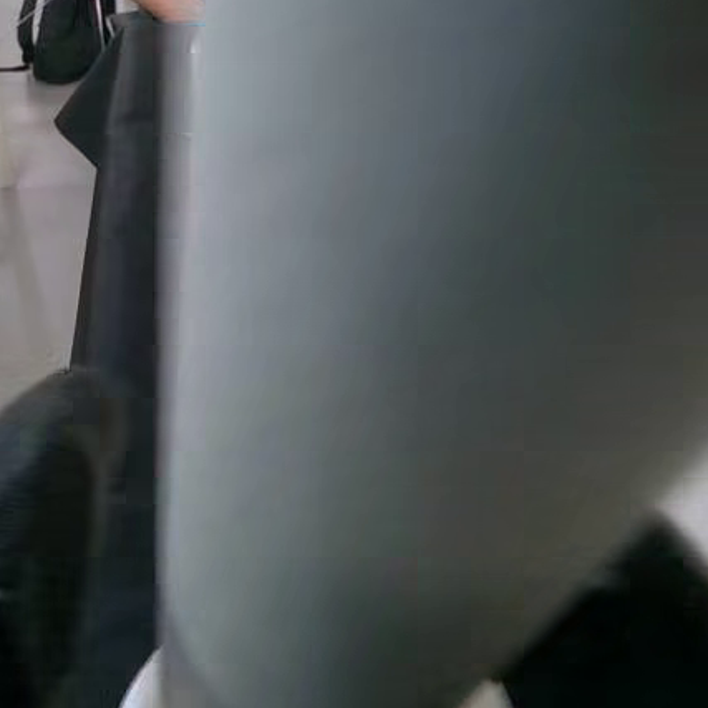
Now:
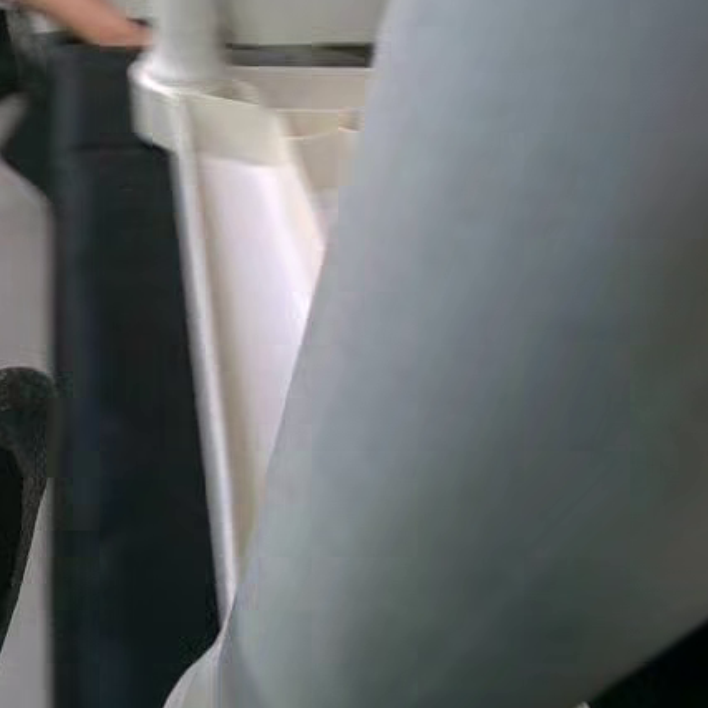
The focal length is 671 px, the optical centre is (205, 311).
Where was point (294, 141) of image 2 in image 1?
moved
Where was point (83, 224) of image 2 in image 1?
[122, 192]
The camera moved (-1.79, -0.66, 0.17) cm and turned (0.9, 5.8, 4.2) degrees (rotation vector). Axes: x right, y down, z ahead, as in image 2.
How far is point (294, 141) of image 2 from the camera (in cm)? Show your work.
Match in image 1: it moved, so can't triangulate
Estimated depth ≈ 29.7 cm
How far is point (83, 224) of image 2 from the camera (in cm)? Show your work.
Match in image 1: (122, 192)
Lens distortion: small
With the camera's turn undone = (122, 192) rotated by (-0.9, -5.8, -4.2) degrees = (44, 210)
Disparity in x = 44 - 83 = -39 px
Pixels from centre = 44 - 205 = -161 px
Depth = (focal length · move right - pixels from centre · move ahead) / disparity = (671 · (-1.79) - (-161) · 0.17) / (-39) = (-1201.09 - (-27.37)) / (-39) = -1173.72 / (-39) = 30.1 cm
